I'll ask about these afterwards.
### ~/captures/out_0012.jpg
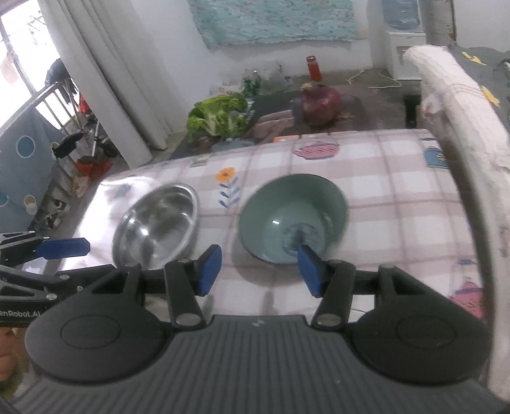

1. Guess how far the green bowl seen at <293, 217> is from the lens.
Roughly 28.4 cm
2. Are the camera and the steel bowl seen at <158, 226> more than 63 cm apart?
No
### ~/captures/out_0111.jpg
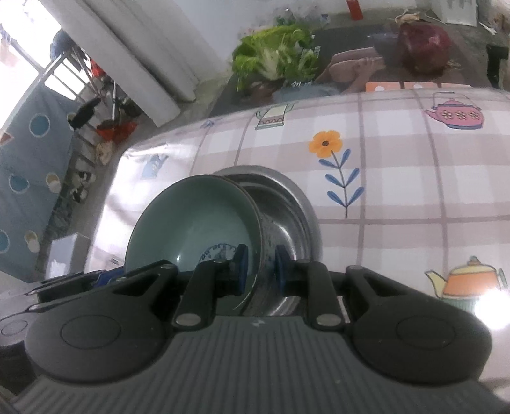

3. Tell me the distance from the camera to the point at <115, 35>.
Roughly 100.3 cm
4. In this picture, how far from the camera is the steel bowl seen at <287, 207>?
Roughly 17.0 cm
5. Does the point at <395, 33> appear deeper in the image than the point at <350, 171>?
Yes
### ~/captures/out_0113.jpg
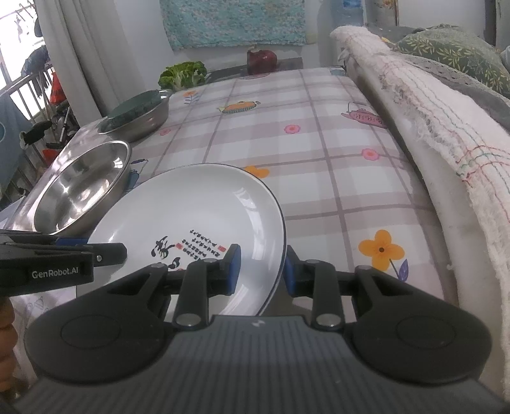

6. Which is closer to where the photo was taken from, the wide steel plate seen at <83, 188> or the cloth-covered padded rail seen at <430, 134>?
The cloth-covered padded rail
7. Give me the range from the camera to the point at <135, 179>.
Roughly 30.3 cm
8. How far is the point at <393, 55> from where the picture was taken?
Roughly 32.6 cm
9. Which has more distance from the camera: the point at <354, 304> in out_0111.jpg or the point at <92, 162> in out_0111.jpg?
The point at <92, 162> in out_0111.jpg
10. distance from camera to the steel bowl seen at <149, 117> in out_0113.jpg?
Roughly 37.2 cm
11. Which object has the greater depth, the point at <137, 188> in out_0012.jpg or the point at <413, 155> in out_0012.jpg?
The point at <137, 188> in out_0012.jpg
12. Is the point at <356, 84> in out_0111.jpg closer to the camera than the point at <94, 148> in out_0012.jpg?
Yes
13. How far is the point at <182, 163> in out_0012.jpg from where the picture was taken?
Roughly 49.8 cm
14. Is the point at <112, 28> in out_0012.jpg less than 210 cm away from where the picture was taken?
Yes
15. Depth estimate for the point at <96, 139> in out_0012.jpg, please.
Roughly 153.3 cm
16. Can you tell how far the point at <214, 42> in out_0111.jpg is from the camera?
Roughly 134.0 cm
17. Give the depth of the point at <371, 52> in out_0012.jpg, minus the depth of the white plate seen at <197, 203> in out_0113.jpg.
126.4 cm
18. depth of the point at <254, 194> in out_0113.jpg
Roughly 17.2 cm
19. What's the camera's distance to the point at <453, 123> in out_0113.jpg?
Roughly 17.5 cm
